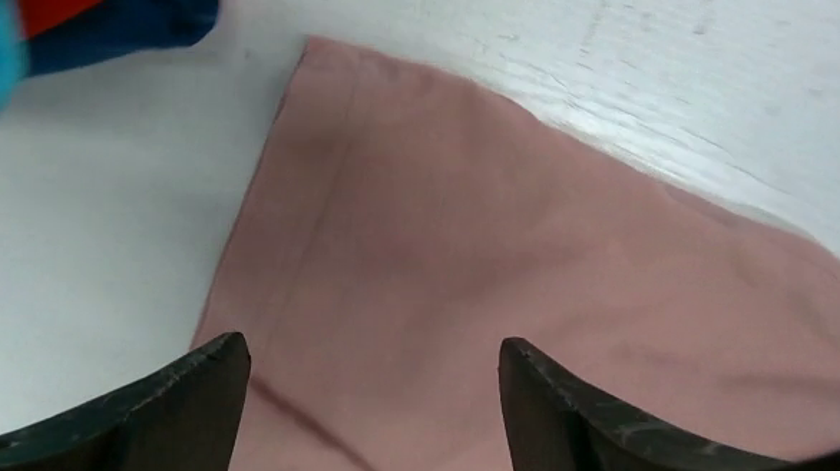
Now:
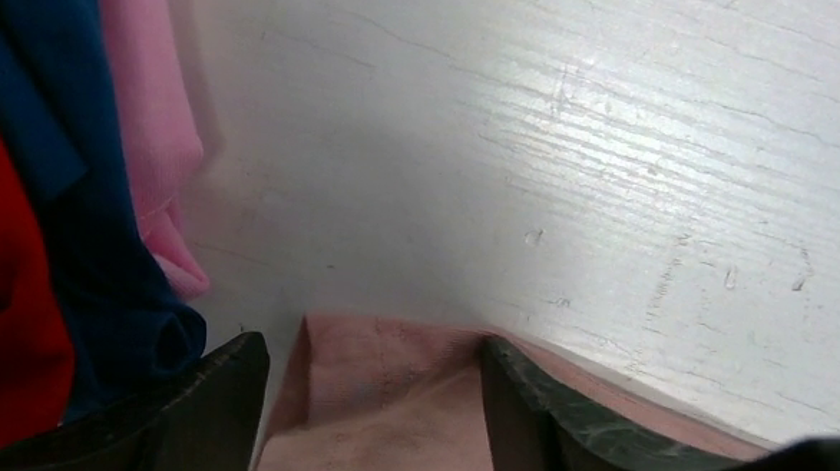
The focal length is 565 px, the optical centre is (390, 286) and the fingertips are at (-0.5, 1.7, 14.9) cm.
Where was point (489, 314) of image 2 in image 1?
[452, 44]
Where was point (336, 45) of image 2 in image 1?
out of view
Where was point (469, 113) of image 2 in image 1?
out of view
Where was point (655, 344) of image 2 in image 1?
[587, 79]
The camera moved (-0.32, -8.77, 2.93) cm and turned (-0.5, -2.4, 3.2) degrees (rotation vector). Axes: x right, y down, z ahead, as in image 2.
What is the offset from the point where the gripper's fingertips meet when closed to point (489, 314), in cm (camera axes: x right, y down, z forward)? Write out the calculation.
In image 1: (452, 44)
Lens distortion: small
Without the rotation = (452, 44) rotated by (0.5, 2.4, -3.2) degrees = (462, 33)
Shift in y = 33 - 314 = -281 px
Pixels from centre = 33 - 286 = -253 px
Depth = (focal length * move down - pixels from centre * move ahead) / shift = (565 * (-8.77) - (-253) * 2.93) / (-281) = (-4955.05 - (-741.29)) / (-281) = -4213.76 / (-281) = 15.0 cm
Right of the camera = (x - centre x) * depth / focal length = (489 - 390) * 15.0 / 565 = 2.6 cm
Down from the camera = (y - centre y) * depth / focal length = (314 - 286) * 15.0 / 565 = 0.7 cm
Offset = (right, down, depth) - fingertips = (2.6, 0.7, 15.0) - (-0.5, 1.7, 14.9) = (3.1, -1.0, 0.1) cm
Between the fingers? maybe
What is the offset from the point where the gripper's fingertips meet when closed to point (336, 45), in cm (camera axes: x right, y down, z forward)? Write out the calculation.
In image 1: out of view, so can't triangulate
Depth ≈ 13.2 cm
Right of the camera = (x - centre x) * depth / focal length = (336 - 390) * 13.2 / 565 = -1.3 cm
Down from the camera = (y - centre y) * depth / focal length = (45 - 286) * 13.2 / 565 = -5.6 cm
Offset = (right, down, depth) - fingertips = (-1.3, -5.6, 13.2) - (-0.5, 1.7, 14.9) = (-0.8, -7.3, -1.7) cm
Between the fingers? no
